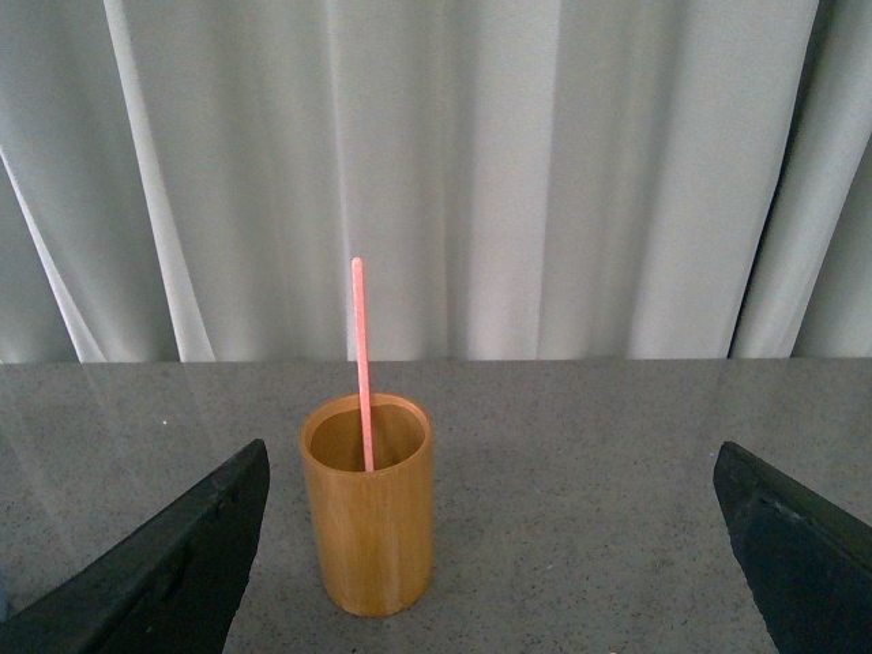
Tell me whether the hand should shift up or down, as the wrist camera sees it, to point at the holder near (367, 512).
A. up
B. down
B
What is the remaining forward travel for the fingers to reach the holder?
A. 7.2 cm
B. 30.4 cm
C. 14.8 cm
C
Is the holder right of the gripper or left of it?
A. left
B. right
A
